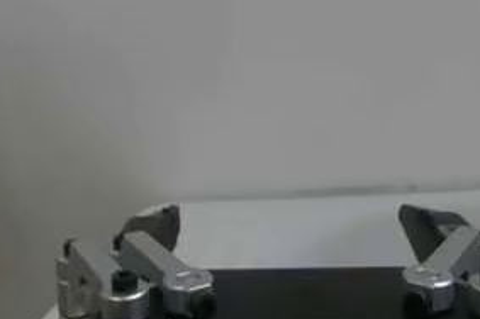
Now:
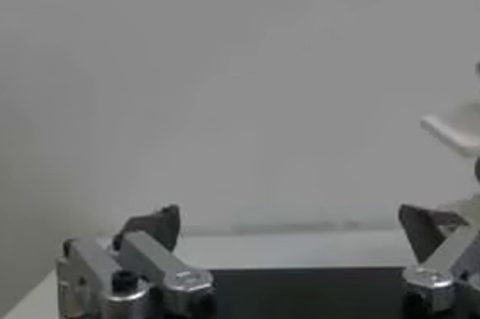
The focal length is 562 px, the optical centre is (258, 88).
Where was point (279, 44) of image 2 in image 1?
[337, 9]
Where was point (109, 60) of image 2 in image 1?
[169, 28]
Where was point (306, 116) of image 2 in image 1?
[365, 80]
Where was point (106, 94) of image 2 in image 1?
[166, 62]
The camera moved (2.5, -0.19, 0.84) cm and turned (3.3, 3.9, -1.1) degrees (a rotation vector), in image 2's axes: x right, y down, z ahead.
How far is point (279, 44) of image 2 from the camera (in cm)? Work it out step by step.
Match in image 1: (337, 9)
Lens distortion: small
Corrected for the turn = (337, 9) rotated by (-3.3, -3.9, 1.1) degrees = (299, 43)
Disparity in x = 299 - 279 = 20 px
Pixels from centre = 299 - 258 = 41 px
Depth = (focal length · move right - pixels from centre · move ahead) / disparity = (562 · 2.5 - 41 · 0.84) / 20 = (1405 - 34.44) / 20 = 1370.56 / 20 = 68.5 cm
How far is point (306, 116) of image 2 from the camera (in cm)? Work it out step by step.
Match in image 1: (365, 80)
Lens distortion: small
Corrected for the turn = (365, 80) rotated by (-3.3, -3.9, 1.1) degrees = (326, 114)
Disparity in x = 326 - 306 = 20 px
Pixels from centre = 326 - 258 = 68 px
Depth = (focal length · move right - pixels from centre · move ahead) / disparity = (562 · 2.5 - 68 · 0.84) / 20 = (1405 - 57.12) / 20 = 1347.88 / 20 = 67.4 cm
